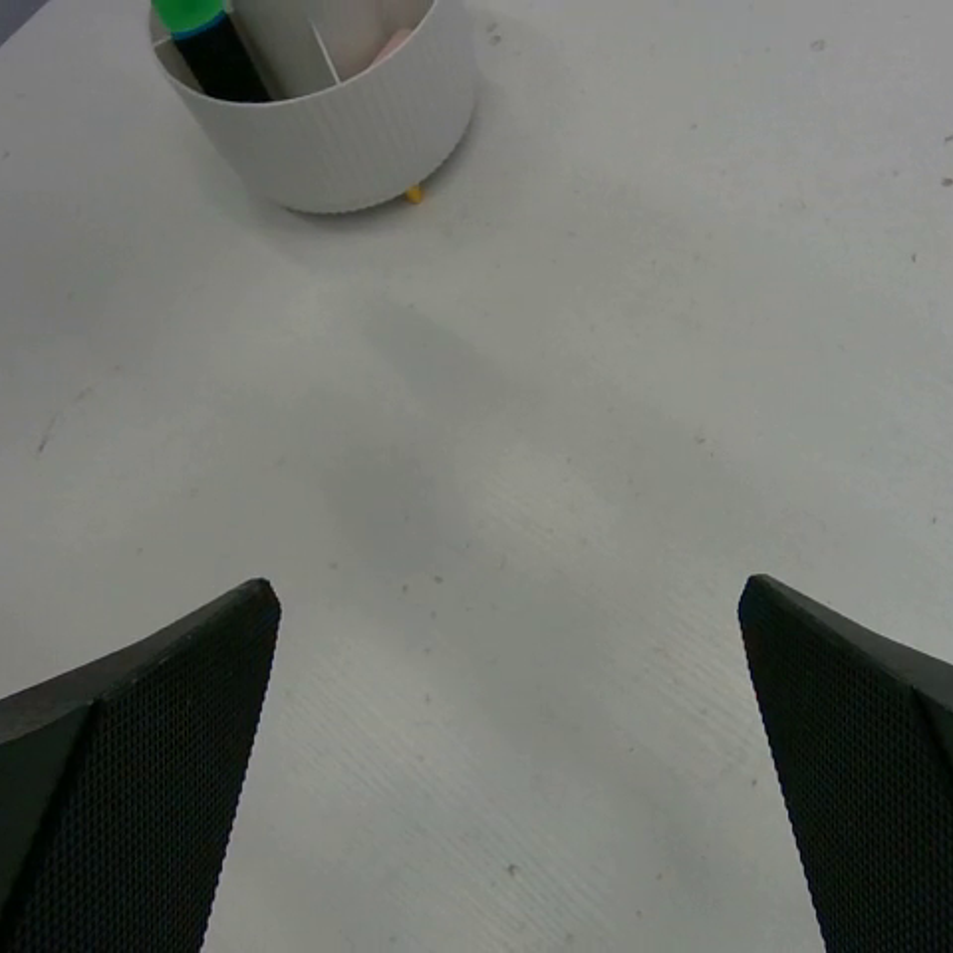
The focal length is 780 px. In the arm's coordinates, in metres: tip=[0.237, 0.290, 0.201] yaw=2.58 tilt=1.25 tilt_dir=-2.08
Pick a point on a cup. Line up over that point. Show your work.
Cup: at (354, 120)
Where the gripper would land: (591, 695)
Offset right in the image ≈ -0.090 m
Offset up in the image ≈ 0.243 m
Image right, in the arm's axes = (cos(yaw), sin(yaw)) = (cos(2.58), sin(2.58)) = (-0.846, 0.533)
Image up, in the arm's axes = (-sin(yaw), cos(yaw)) = (-0.533, -0.846)
Move = offset right * image right + offset up * image up = -0.090 * (-0.846, 0.533) + 0.243 * (-0.533, -0.846) = (-0.053, -0.254) m
New position = tip + move = (0.237, 0.290) + (-0.053, -0.254) = (0.184, 0.036) m
Length of the move = sqrt((-0.053)^2 + (-0.254)^2) = 0.259 m
Lined up before the move (within 0.02 m)? 0.259 >= 0.02, so no
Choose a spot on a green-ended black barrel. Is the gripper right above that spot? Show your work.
Green-ended black barrel: at (199, 36)
Where the gripper would land: (591, 695)
Offset right in the image ≈ -0.155 m
Offset up in the image ≈ 0.275 m
Image right, in the arm's axes = (cos(yaw), sin(yaw)) = (cos(2.58), sin(2.58)) = (-0.846, 0.533)
Image up, in the arm's axes = (-sin(yaw), cos(yaw)) = (-0.533, -0.846)
Move = offset right * image right + offset up * image up = -0.155 * (-0.846, 0.533) + 0.275 * (-0.533, -0.846) = (-0.015, -0.315) m
New position = tip + move = (0.237, 0.290) + (-0.015, -0.315) = (0.222, -0.025) m
Length of the move = sqrt((-0.015)^2 + (-0.315)^2) = 0.315 m
Lined up (within 0.02 m)? 0.315 >= 0.02, so no
